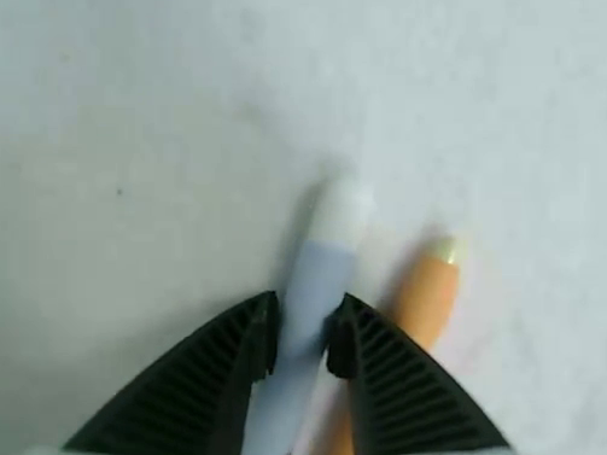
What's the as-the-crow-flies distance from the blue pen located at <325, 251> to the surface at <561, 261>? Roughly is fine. 0.07 m
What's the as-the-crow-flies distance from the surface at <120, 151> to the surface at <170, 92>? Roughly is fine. 0.02 m
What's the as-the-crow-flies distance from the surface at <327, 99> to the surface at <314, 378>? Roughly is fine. 0.07 m
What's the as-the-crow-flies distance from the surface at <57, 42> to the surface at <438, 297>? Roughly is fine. 0.12 m
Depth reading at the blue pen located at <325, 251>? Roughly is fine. 0.14 m
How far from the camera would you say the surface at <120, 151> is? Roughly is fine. 0.15 m
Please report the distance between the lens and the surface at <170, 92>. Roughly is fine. 0.14 m
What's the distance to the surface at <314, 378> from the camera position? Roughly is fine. 0.14 m
